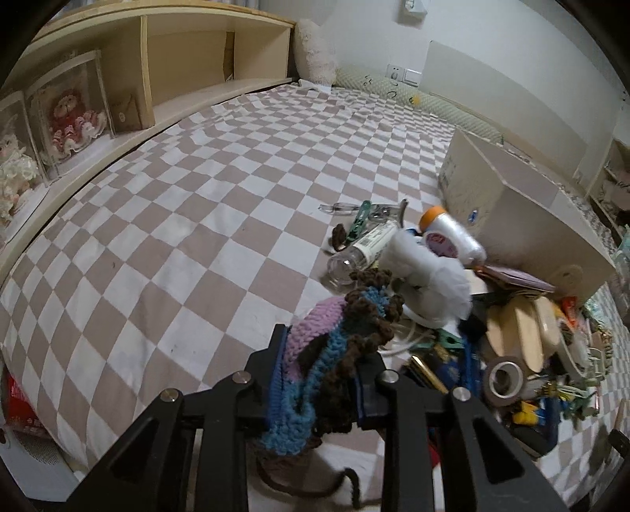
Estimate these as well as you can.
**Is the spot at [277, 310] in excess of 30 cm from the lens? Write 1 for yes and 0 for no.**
0

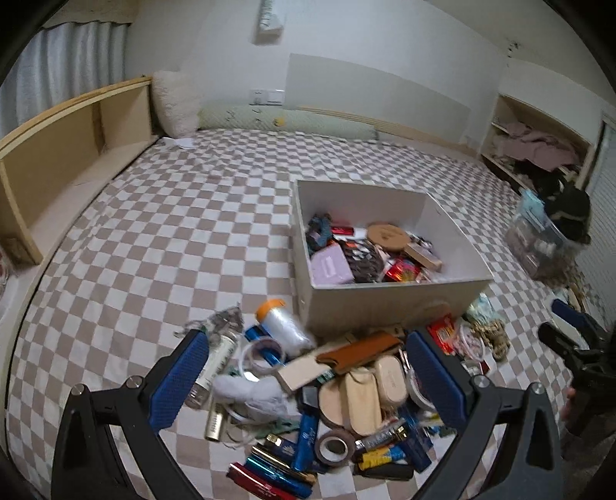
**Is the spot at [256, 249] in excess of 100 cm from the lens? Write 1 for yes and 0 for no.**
0

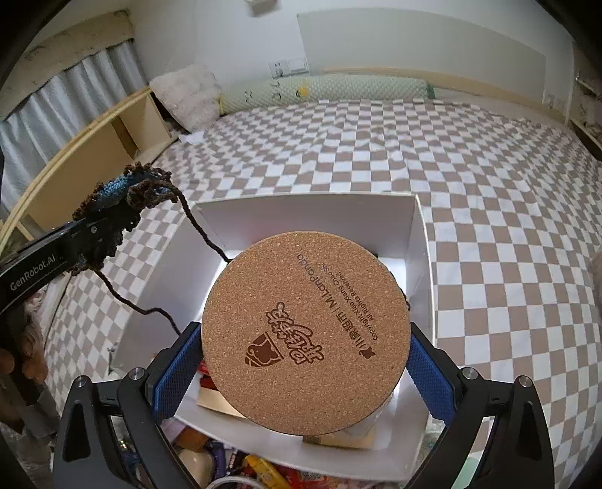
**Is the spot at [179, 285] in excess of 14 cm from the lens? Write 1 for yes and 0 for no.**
1

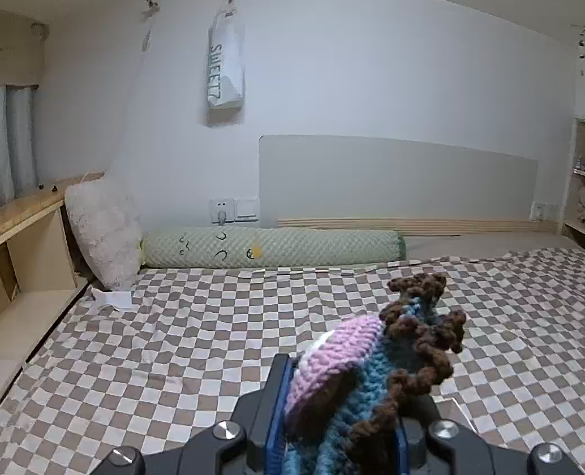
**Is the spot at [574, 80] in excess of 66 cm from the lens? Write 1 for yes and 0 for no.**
1

